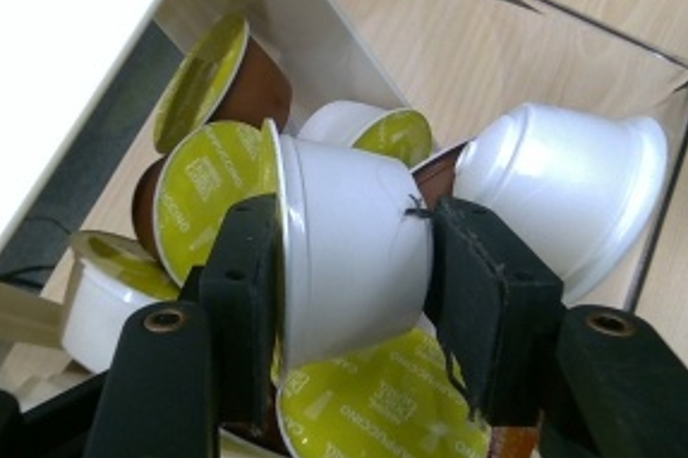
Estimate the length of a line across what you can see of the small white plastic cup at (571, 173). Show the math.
Physical size ~ 4.0 cm
Opposite edges: (508, 113), (636, 236)
Apparent size = sqrt((636 - 508)**2 + (236 - 113)**2) = 178 px
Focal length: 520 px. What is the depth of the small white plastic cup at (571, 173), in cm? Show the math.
Distance from the camera = focal length * physical size / apparent size = 520 * 4.0 / 178 = 11.7 cm
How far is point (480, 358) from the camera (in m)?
0.080
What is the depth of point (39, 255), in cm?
142.7
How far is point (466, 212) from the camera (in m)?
0.095
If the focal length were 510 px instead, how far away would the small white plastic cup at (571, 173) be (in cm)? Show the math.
Distance from the camera = focal length * physical size / apparent size = 510 * 4.0 / 178 = 11.5 cm
